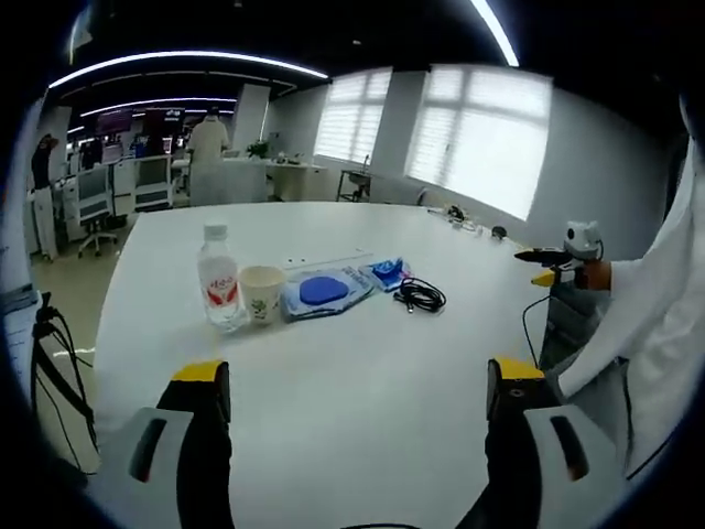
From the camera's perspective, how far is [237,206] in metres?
0.902

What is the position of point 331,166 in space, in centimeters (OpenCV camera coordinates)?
(-52.2, -179.1, 408.5)

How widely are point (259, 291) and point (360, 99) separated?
4.147 meters

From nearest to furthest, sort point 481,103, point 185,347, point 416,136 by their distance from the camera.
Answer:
point 185,347 < point 481,103 < point 416,136

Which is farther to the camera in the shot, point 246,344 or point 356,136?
point 356,136

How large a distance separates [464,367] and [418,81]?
138.49 inches

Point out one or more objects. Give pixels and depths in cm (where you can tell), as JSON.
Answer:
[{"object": "small blue packet", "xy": [387, 270], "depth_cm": 59.1}, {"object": "blue disc", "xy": [321, 293], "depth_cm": 46.2}, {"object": "water bottle", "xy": [218, 278]}, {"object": "white table", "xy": [331, 375], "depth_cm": 30.3}, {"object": "paper cup", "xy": [262, 293], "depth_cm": 32.7}, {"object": "coiled black cable", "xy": [421, 293]}]

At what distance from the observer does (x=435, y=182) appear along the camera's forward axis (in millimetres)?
2688

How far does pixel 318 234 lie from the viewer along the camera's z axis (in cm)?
79.4

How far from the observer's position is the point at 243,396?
23.3 cm

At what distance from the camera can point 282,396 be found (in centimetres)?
25.1

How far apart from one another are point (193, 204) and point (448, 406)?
1240 millimetres

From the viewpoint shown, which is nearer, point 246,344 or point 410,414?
point 410,414

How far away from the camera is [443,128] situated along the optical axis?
2445 mm

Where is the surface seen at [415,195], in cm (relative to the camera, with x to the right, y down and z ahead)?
(74.6, -87.6, 289.6)

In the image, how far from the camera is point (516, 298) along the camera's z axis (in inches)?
26.12

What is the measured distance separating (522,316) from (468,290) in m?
0.198

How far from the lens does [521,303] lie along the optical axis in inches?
24.87
